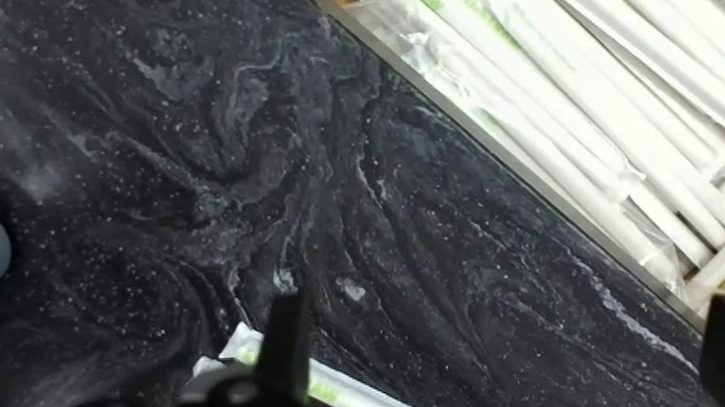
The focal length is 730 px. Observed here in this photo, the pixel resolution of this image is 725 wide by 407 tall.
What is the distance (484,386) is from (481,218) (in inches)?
3.92

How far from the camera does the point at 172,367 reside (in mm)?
427

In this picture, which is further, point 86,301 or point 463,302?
point 86,301

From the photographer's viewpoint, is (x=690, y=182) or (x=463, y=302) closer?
(x=463, y=302)

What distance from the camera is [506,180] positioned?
36.2 centimetres

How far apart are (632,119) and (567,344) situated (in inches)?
6.27

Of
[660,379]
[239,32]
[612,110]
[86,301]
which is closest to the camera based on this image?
[239,32]

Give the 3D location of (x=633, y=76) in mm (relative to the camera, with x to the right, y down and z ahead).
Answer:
(169, -79, 459)

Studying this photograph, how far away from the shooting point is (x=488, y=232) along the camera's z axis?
0.373 meters

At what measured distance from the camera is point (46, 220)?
405mm

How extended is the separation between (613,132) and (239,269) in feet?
0.809

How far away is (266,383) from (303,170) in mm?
263

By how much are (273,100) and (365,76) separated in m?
0.048

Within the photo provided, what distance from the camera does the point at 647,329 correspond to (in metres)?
0.378

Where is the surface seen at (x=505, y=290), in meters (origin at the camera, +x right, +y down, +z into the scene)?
(0.075, 0.046, 0.382)

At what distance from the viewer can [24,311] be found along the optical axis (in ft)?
1.402

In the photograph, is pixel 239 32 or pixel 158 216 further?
pixel 158 216

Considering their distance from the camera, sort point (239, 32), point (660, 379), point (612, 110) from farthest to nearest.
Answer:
point (612, 110) > point (660, 379) > point (239, 32)

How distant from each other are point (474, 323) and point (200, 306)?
6.03 inches

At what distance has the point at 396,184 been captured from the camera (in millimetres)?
370

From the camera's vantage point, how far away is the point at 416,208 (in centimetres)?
37.3

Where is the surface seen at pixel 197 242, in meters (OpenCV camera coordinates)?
(-0.090, 0.022, 0.397)

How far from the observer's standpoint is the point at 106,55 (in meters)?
0.368
